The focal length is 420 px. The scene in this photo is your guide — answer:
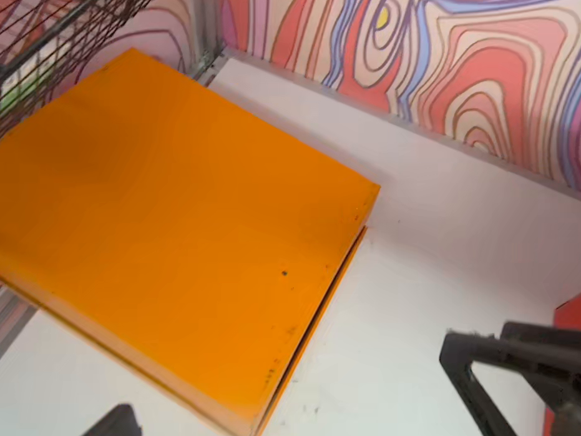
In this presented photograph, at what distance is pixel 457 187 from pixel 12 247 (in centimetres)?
52.6

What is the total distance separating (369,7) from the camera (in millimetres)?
570

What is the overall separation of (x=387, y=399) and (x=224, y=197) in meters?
0.260

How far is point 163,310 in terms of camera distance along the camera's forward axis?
36.1 centimetres

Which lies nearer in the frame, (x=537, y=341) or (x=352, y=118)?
(x=537, y=341)

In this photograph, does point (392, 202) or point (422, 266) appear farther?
point (392, 202)

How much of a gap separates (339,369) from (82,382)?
9.93 inches

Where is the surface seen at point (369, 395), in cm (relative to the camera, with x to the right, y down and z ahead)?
(8.7, 17.4, 44.7)

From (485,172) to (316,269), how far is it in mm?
371

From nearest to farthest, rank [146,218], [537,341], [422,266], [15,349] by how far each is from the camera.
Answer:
[537,341], [146,218], [15,349], [422,266]

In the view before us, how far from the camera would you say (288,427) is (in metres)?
0.429

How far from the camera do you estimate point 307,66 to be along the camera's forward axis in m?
0.680

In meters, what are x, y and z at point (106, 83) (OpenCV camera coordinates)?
(-0.195, -0.137, 0.471)

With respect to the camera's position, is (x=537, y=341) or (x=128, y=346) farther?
(x=128, y=346)

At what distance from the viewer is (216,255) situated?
0.388 m

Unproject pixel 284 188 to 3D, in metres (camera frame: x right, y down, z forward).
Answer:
(-0.003, -0.029, 0.430)

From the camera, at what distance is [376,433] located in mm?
430

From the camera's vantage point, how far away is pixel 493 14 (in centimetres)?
50.5

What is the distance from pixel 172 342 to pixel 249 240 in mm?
103

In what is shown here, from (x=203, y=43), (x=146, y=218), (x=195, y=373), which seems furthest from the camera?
(x=203, y=43)

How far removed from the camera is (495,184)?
604mm

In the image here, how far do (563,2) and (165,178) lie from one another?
1.644ft

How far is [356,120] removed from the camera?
643 millimetres
